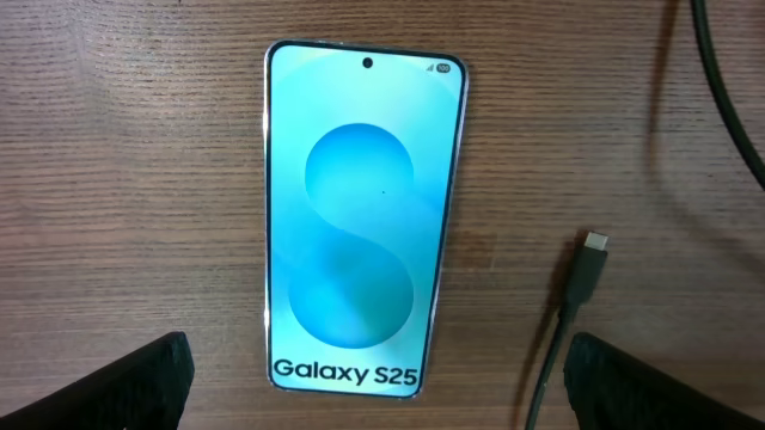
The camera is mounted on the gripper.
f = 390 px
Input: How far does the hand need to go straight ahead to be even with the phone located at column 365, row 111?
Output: 7.1 centimetres
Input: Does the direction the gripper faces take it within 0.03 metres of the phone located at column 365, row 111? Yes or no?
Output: no
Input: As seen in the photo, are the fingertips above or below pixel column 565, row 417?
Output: above
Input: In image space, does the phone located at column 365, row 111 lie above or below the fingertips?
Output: above
